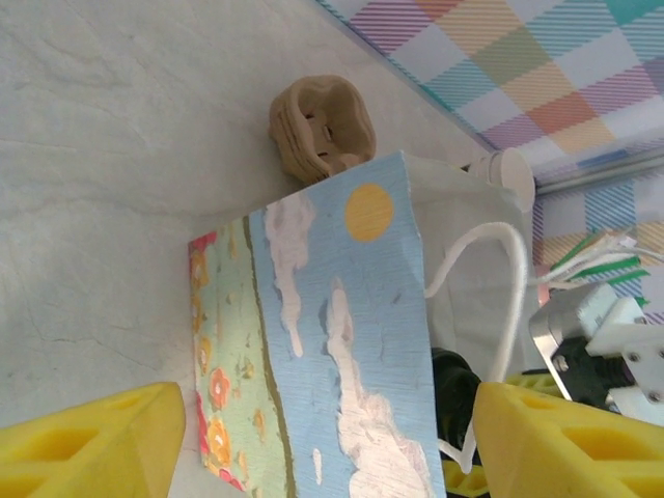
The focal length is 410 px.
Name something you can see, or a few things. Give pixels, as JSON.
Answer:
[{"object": "white cord handle", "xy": [515, 282]}]

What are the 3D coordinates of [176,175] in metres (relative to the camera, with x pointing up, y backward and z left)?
(0.073, -0.398, 0.146)

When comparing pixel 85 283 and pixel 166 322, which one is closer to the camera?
pixel 85 283

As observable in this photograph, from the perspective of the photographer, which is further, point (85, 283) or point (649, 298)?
point (649, 298)

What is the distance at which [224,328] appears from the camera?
0.332 m

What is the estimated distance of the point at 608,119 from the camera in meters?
0.718

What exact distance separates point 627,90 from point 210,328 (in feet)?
2.408

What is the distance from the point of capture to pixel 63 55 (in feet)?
1.149

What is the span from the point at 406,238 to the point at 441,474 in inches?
3.99

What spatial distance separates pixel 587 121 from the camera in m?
0.732

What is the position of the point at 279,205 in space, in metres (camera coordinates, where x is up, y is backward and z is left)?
(0.029, -0.267, 0.030)

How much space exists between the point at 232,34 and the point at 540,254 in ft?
2.574

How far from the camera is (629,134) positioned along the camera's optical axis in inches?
29.38

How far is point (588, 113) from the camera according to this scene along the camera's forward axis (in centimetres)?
71.1

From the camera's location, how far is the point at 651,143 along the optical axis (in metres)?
0.763

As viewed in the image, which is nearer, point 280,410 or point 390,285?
point 390,285

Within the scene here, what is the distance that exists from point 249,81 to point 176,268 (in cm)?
23.2

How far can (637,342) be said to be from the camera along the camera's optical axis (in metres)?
0.143
